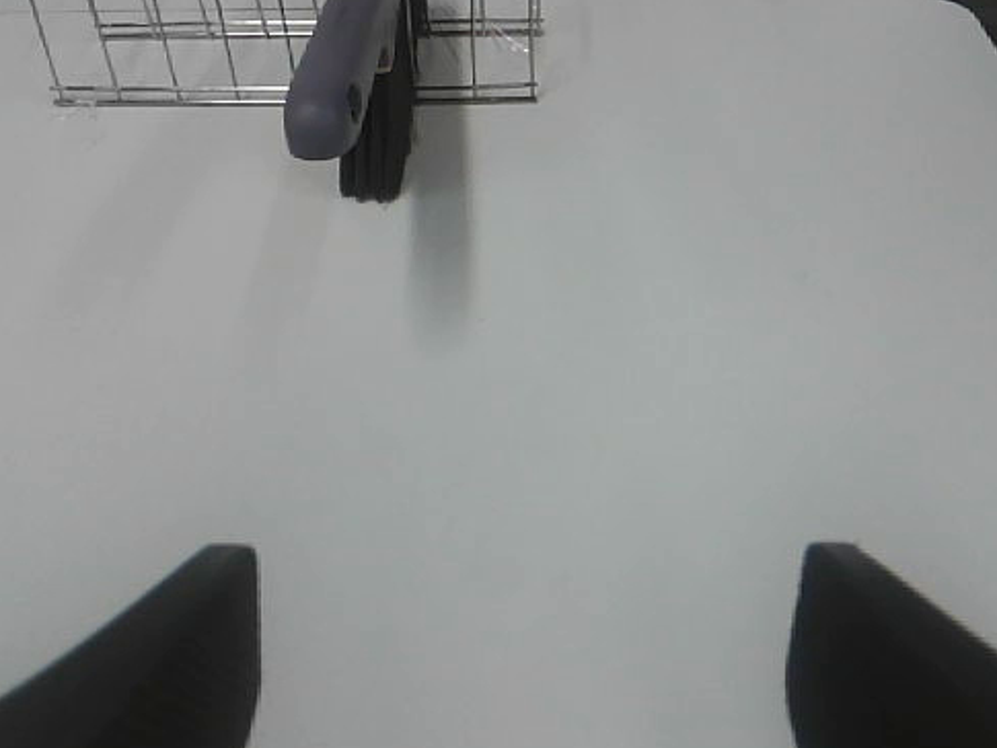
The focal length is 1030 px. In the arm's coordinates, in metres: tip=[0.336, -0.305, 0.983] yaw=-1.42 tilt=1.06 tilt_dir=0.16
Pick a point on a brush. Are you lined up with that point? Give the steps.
Brush: at (362, 35)
Going straight down, the gripper lands: below the picture
Error right in the picture ≈ -0.066 m
Error up in the picture ≈ 0.343 m
Picture right, in the arm's axes = (cos(yaw), sin(yaw)) = (cos(-1.42), sin(-1.42)) = (0.150, -0.989)
Picture up, in the arm's axes = (-sin(yaw), cos(yaw)) = (0.989, 0.150)
Move = error right * picture right + error up * picture up = -0.066 * (0.150, -0.989) + 0.343 * (0.989, 0.150) = (0.329, 0.117) m
Target = tip + move = (0.336, -0.305) + (0.329, 0.117) = (0.665, -0.188) m
Length of the move = sqrt(0.329^2 + 0.117^2) = 0.349 m
Lined up (within 0.02 m)? 0.349 >= 0.02, so no
